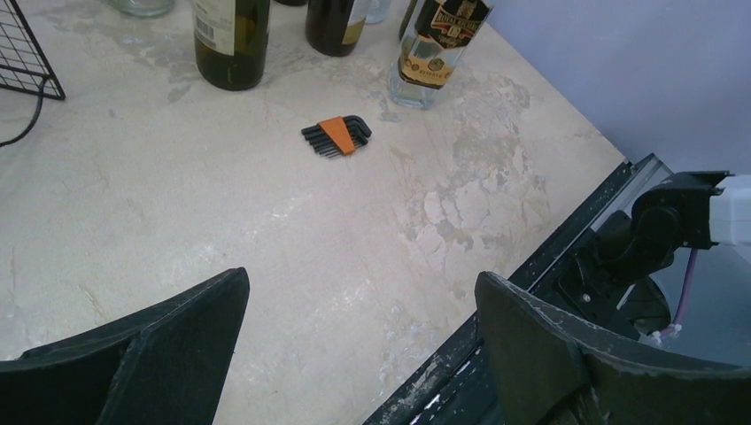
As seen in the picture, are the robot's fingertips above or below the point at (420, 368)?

Above

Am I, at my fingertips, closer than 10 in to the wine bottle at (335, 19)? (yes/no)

No

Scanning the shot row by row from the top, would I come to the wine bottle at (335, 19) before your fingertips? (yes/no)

Yes

